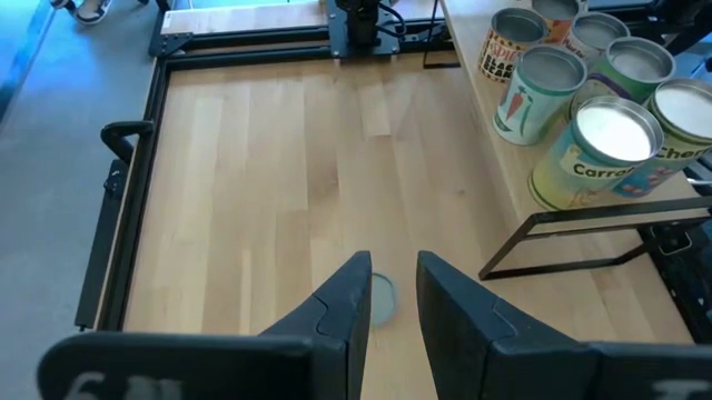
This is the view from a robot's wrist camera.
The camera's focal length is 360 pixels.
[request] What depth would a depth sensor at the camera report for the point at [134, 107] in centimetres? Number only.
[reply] 174
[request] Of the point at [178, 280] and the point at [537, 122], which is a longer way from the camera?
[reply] point at [178, 280]
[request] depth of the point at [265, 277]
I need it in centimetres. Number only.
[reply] 49
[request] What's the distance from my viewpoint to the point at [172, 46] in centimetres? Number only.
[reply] 67
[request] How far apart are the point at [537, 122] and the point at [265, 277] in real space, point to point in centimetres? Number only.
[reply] 38
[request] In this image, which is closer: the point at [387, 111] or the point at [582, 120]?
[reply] point at [582, 120]
